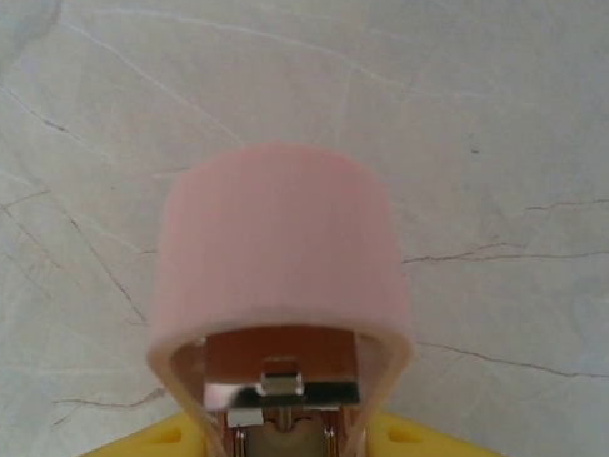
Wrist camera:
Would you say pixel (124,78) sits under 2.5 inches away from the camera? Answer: no
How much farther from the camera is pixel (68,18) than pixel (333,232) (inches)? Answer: approximately 1.6 inches
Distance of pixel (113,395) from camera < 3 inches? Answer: no
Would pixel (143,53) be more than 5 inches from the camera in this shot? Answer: no
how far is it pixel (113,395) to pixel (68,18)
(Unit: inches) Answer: approximately 3.2 inches
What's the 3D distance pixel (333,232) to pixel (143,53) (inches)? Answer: approximately 2.6 inches
